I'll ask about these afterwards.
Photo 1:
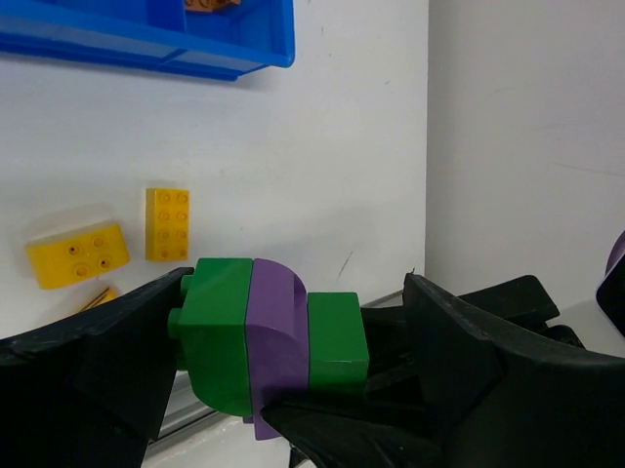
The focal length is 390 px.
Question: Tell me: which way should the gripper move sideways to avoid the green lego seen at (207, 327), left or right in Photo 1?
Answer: right

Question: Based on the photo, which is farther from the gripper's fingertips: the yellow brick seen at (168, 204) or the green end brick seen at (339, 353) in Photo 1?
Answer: the yellow brick

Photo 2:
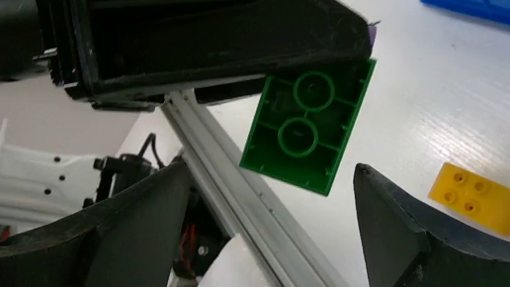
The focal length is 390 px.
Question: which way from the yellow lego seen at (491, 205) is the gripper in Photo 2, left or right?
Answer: left

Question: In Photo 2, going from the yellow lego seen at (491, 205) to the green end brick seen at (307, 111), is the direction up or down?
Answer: up

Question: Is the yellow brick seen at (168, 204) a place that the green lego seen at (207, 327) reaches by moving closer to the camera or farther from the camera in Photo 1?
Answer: farther

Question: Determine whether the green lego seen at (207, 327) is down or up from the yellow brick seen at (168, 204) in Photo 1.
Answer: down

